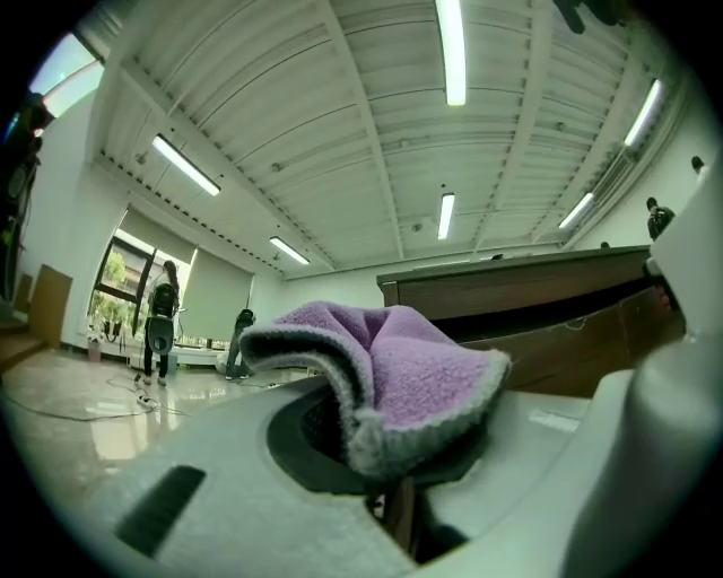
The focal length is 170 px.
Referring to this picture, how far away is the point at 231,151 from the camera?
5.109ft

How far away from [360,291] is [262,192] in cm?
320.1

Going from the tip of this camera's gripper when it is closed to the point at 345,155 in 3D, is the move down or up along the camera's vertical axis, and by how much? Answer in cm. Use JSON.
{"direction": "up", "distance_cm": 178.1}

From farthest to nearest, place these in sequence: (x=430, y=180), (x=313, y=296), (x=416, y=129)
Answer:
(x=313, y=296)
(x=430, y=180)
(x=416, y=129)

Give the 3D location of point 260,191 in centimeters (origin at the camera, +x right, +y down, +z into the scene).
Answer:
(-170.2, -150.6, 226.8)

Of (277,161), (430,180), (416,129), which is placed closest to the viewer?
(416,129)

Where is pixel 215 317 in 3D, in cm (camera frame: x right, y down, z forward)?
(-352.5, 75.7, 316.7)

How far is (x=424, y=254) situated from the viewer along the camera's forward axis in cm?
428.4

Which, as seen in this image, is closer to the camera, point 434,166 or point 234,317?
point 434,166

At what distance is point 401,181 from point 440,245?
2.297 metres

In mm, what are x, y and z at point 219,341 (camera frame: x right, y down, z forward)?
(-3475, 1330, 3191)

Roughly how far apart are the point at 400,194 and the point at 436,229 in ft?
3.916

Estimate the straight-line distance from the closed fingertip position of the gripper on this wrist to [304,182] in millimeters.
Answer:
2870

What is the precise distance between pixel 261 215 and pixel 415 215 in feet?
9.640

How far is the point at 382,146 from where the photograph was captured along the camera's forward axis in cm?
182.5

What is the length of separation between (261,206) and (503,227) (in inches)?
198.56

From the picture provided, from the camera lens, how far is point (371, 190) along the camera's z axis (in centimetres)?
252.8

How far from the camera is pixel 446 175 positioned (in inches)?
87.21

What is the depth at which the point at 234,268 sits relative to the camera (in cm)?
378.1

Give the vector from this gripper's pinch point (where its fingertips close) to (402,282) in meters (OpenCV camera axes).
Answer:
(0.040, -0.057, 0.114)

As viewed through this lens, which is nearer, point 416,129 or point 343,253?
point 416,129

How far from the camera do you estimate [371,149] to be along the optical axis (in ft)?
6.136

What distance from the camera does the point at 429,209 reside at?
2937 mm

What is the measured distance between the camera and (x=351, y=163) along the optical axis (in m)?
2.054

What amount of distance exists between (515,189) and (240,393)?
544.3 cm

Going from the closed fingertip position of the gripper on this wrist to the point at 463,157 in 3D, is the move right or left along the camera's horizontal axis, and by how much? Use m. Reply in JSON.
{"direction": "right", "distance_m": 1.357}

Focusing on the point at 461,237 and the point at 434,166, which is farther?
the point at 461,237
